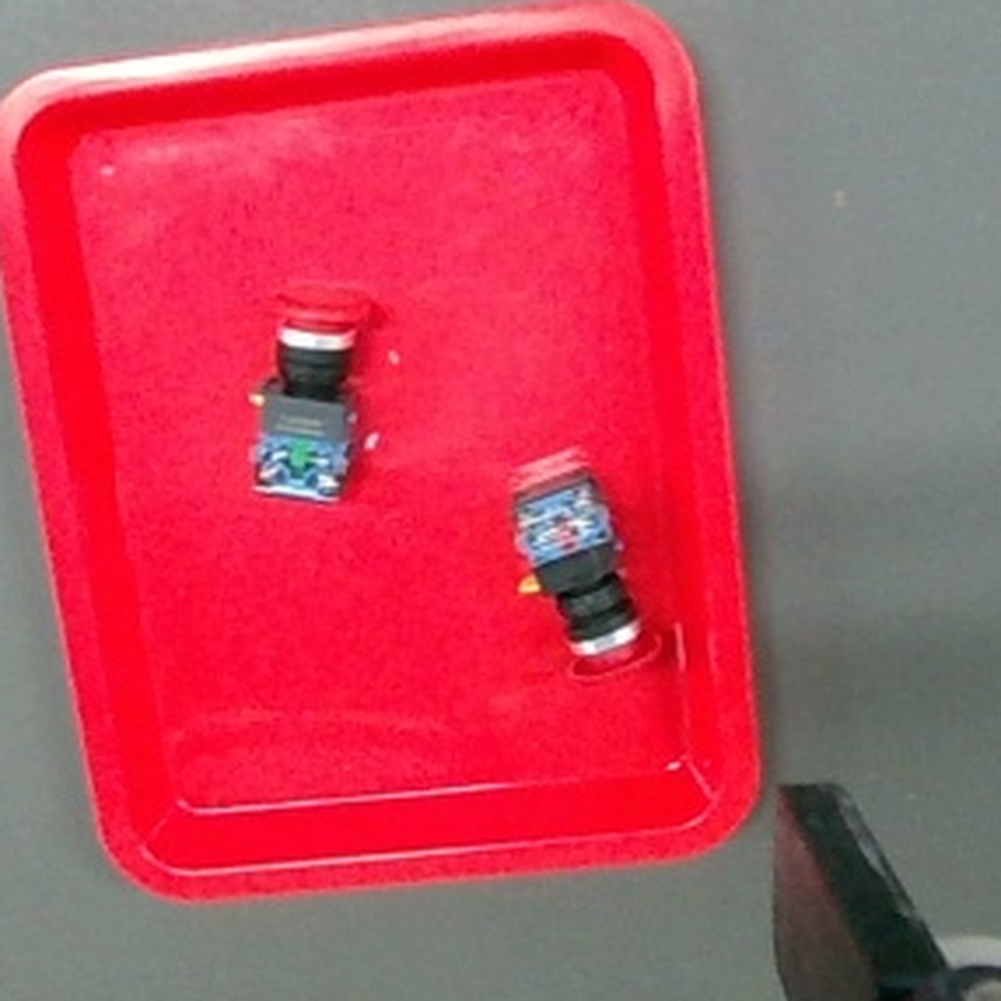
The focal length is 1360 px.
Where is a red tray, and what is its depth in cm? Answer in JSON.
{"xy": [330, 698], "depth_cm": 55.9}
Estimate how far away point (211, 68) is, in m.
0.500
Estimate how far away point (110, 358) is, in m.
0.539
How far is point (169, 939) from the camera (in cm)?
58.1
